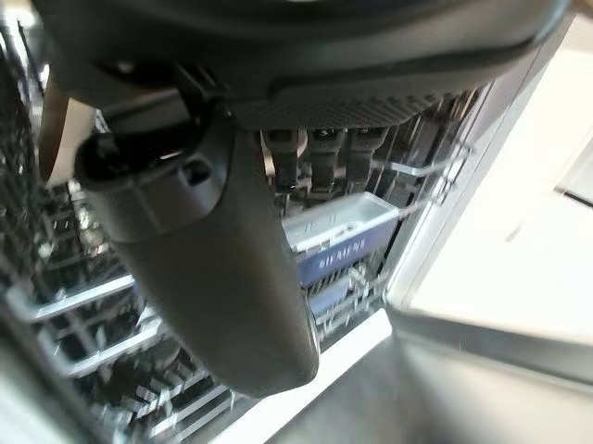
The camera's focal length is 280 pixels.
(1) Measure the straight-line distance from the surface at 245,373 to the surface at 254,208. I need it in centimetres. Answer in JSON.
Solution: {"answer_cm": 6.1}
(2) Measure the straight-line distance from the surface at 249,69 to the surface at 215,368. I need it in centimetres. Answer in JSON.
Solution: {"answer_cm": 8.4}
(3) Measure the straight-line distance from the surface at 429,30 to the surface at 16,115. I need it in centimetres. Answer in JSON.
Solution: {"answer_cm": 13.5}
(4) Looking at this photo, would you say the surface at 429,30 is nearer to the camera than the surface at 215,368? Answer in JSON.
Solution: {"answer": true}
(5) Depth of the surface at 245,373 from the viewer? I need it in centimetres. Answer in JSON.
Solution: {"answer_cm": 9.3}
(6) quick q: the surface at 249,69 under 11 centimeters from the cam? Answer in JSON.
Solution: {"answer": true}
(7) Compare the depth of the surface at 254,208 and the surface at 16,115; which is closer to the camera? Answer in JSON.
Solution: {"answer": "surface at 254,208"}
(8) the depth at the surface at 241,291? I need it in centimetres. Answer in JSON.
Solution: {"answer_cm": 6.8}
